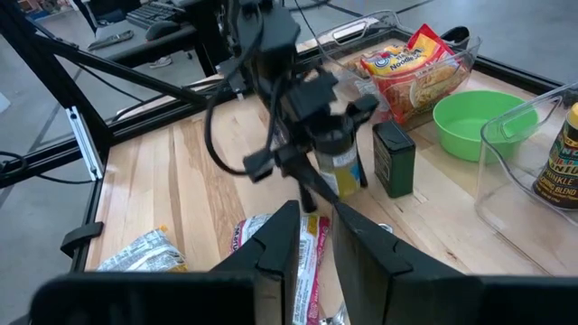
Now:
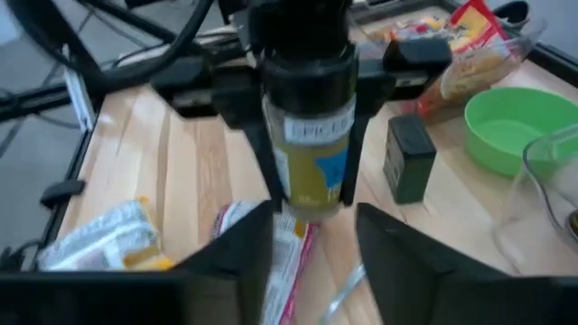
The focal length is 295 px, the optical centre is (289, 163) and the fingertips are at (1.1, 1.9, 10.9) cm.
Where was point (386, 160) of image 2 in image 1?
[375, 164]
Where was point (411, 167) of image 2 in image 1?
[397, 161]
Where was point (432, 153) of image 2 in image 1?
[412, 147]
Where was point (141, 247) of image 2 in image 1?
[171, 266]
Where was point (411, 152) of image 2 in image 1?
[395, 148]
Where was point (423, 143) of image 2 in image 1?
[403, 139]
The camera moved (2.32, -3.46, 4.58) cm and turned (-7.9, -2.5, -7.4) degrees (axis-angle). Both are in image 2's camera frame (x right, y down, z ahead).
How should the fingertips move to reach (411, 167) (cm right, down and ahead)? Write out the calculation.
In image 1: (397, 161)
Lens distortion: small
With the camera's turn undone = (397, 161) rotated by (7.9, 2.5, 7.4) degrees = (415, 135)
Disparity in y = 135 − 167 = -32 px
Pixels from centre = 135 − 163 = -28 px
Depth = (focal length × move down − pixels from centre × move ahead) ÷ disparity = (295 × (-3.46) − (-28) × 4.58) ÷ (-32) = (-1020.7 − (-128.24)) ÷ (-32) = -892.46 ÷ (-32) = 27.9 cm
Right of the camera = (x − centre x) × depth ÷ focal length = (411 − 289) × 27.9 ÷ 295 = 11.5 cm
Down from the camera = (y − centre y) × depth ÷ focal length = (167 − 163) × 27.9 ÷ 295 = 0.4 cm
Offset = (right, down, depth) − fingertips = (11.5, 0.4, 27.9) − (1.1, 1.9, 10.9) = (10.4, -1.5, 17.0) cm
Would closing now pinch that exact spot? no
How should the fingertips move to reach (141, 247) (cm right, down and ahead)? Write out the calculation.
In image 1: (171, 266)
Lens distortion: small
With the camera's turn undone = (171, 266) rotated by (7.9, 2.5, 7.4) degrees = (180, 207)
Disparity in y = 207 − 247 = -40 px
Pixels from centre = 207 − 163 = 44 px
Depth = (focal length × move down − pixels from centre × move ahead) ÷ disparity = (295 × (-3.46) − 44 × 4.58) ÷ (-40) = (-1020.7 − 201.52) ÷ (-40) = -1222.22 ÷ (-40) = 30.6 cm
Right of the camera ≈ -15.6 cm
Down from the camera ≈ 8.8 cm
Offset = (right, down, depth) − fingertips = (-15.6, 8.8, 30.6) − (1.1, 1.9, 10.9) = (-16.7, 6.9, 19.7) cm
Would closing now pinch that exact spot? no
